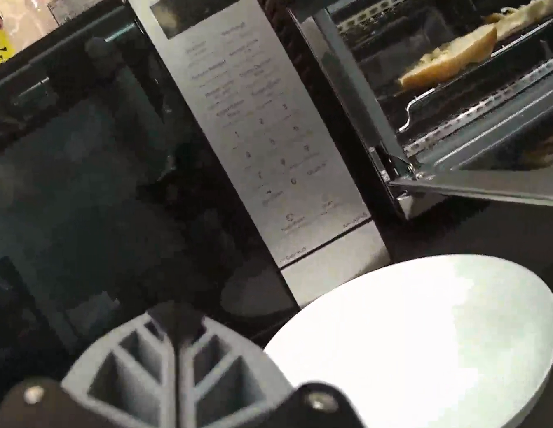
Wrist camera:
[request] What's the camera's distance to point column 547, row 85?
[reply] 37.3 cm
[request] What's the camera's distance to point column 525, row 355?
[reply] 19.7 cm
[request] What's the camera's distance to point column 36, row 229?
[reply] 27.7 cm
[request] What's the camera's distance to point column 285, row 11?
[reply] 34.4 cm
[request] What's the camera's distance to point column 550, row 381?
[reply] 18.8 cm
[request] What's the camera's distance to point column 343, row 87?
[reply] 35.0 cm
